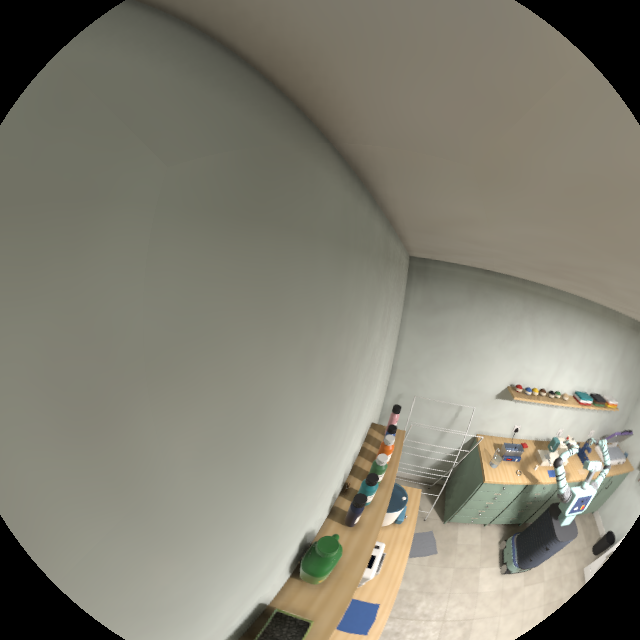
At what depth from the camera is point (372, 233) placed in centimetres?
37.6

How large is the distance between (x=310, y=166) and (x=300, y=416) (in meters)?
0.239

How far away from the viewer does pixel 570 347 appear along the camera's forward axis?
1.168 meters

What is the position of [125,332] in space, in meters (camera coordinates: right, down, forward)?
(-0.072, 0.005, 0.061)

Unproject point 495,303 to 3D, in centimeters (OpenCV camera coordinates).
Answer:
(147.7, -13.9, 149.8)

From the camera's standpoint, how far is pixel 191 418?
3.76 inches

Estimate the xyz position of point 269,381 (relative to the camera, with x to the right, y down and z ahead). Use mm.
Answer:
(-37, 46, 160)

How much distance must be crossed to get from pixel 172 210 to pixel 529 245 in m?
0.658

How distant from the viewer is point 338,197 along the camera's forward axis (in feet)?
0.699

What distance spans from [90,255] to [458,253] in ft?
3.884

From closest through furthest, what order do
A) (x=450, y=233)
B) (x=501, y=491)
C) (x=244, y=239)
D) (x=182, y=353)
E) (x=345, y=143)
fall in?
(x=182, y=353) < (x=244, y=239) < (x=345, y=143) < (x=450, y=233) < (x=501, y=491)

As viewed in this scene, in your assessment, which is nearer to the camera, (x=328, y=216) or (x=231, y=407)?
(x=231, y=407)

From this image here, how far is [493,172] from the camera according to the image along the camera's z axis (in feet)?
0.485

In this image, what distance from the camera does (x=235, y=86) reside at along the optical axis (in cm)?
6.6

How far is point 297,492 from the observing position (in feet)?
0.879

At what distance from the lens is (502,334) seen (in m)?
1.509

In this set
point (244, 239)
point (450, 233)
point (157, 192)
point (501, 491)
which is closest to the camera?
point (157, 192)

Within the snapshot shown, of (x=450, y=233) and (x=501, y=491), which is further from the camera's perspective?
(x=501, y=491)

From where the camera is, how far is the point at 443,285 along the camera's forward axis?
1.674m

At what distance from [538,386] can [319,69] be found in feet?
8.552

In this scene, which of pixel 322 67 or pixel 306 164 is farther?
pixel 306 164

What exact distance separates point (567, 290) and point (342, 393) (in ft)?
6.891

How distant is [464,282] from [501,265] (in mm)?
689
